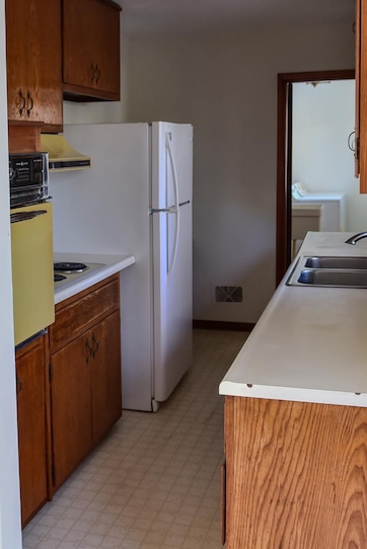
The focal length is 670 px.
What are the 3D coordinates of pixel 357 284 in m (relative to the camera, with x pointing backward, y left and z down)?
(-3.27, -0.83, 0.04)

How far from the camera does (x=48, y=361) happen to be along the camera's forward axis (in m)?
2.65

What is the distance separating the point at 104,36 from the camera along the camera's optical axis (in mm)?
3565

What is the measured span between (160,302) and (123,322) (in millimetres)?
239

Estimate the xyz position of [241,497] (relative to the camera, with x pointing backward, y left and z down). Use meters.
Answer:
(-1.79, -0.15, 0.57)

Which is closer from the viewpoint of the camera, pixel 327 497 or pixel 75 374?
pixel 327 497

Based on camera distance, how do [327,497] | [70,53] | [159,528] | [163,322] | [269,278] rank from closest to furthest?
[327,497] → [159,528] → [70,53] → [163,322] → [269,278]

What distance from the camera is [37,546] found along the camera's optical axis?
2535 millimetres

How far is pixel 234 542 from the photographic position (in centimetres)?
181

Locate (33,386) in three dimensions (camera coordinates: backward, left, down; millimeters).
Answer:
(-2530, 560, 415)

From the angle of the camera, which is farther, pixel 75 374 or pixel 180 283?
pixel 180 283

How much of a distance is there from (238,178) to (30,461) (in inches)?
119

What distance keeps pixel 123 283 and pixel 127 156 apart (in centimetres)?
70

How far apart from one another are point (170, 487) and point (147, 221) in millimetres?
1343

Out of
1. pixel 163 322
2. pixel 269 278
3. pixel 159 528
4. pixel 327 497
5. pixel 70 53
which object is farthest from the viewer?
pixel 269 278

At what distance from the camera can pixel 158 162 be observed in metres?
3.50

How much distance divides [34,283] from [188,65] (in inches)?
123

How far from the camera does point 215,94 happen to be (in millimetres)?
4942

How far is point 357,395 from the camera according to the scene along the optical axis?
165cm

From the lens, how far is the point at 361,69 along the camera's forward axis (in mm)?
1449

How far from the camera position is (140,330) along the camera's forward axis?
3.69 meters

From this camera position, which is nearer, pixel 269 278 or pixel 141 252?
pixel 141 252

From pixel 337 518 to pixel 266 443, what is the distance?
0.24m
